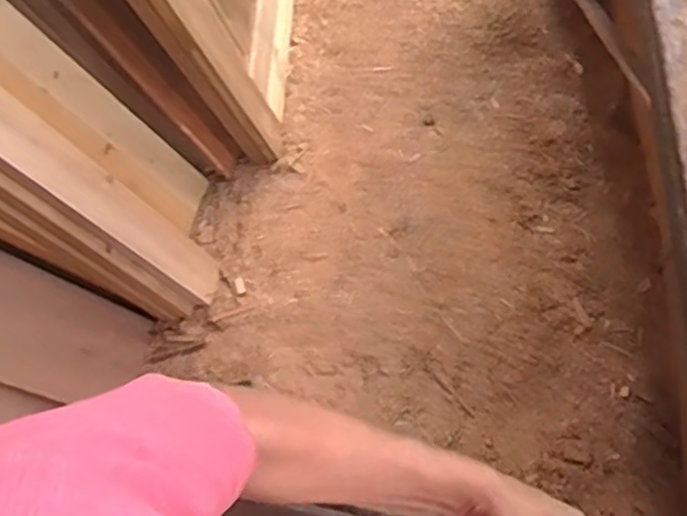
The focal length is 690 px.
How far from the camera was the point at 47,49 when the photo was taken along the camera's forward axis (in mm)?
1310

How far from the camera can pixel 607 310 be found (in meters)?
1.48

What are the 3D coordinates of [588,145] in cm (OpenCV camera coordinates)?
(60.6, -27.7, 163.2)

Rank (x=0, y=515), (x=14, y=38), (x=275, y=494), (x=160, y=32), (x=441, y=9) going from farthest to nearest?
1. (x=441, y=9)
2. (x=160, y=32)
3. (x=14, y=38)
4. (x=275, y=494)
5. (x=0, y=515)

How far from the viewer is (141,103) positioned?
1.51 meters

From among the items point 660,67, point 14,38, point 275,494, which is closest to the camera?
point 275,494

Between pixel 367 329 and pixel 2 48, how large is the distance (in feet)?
2.83

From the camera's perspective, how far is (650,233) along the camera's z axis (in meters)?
1.51

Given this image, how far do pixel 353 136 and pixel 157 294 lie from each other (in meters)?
0.63

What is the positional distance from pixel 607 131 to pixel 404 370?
769 mm

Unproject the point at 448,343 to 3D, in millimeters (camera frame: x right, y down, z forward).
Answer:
(235, 189, 1515)

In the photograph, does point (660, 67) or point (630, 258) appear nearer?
point (660, 67)

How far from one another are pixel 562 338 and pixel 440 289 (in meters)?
0.29

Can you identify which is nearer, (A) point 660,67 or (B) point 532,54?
(A) point 660,67

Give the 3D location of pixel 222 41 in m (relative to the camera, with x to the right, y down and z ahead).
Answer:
(-0.255, -0.467, 1.501)

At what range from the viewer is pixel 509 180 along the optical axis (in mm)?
1664

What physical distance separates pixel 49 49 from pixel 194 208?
47.7cm

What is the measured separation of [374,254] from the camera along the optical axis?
1.62 metres

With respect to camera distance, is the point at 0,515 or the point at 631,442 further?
the point at 631,442

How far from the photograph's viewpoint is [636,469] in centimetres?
137.3

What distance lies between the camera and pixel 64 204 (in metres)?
1.25

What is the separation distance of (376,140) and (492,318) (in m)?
0.56

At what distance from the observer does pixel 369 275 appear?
62.58 inches
